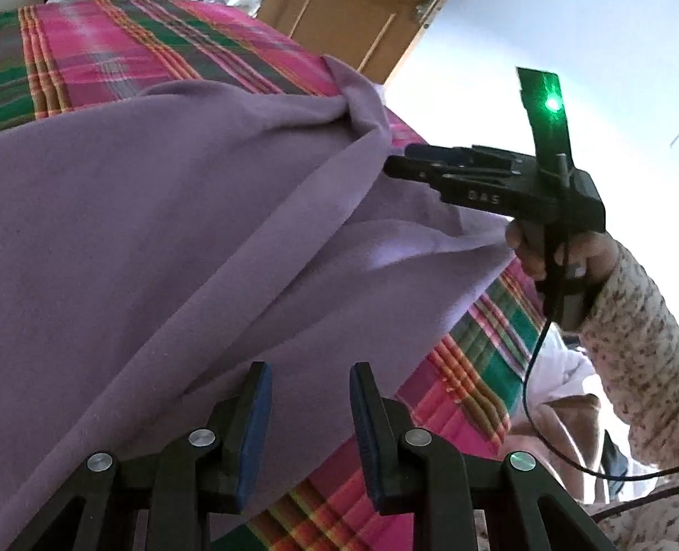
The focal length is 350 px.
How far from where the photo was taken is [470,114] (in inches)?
50.67

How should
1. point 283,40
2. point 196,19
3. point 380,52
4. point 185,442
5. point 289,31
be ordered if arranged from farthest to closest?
point 289,31, point 380,52, point 283,40, point 196,19, point 185,442

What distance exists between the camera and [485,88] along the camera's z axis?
1199mm

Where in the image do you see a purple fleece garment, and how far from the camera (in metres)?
(103, 245), 0.105 metres

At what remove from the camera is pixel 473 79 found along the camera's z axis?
3.965ft

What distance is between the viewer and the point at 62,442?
70mm

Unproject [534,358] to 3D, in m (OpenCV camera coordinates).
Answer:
(0.162, 0.067, 0.248)

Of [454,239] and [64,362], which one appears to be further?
[454,239]

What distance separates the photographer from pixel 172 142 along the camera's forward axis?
13.9 centimetres

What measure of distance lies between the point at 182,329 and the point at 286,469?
6.3cm

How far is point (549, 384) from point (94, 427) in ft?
2.619

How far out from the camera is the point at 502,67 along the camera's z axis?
1115mm

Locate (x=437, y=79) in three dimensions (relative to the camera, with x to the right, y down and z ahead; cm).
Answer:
(43.9, -85.3, 129.2)

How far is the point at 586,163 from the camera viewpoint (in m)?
1.079

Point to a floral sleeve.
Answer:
[663,356]

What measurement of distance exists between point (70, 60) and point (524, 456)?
398mm

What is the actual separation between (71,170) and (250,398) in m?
0.112

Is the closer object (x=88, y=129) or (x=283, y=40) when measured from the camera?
(x=88, y=129)

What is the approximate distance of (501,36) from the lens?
105.2 centimetres
